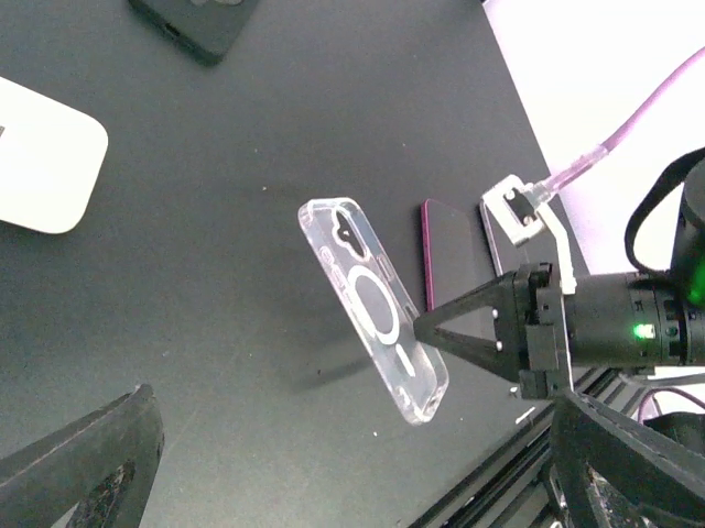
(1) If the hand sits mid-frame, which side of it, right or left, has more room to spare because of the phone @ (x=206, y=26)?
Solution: Right.
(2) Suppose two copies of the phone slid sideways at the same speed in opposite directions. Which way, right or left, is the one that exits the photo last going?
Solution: Right.
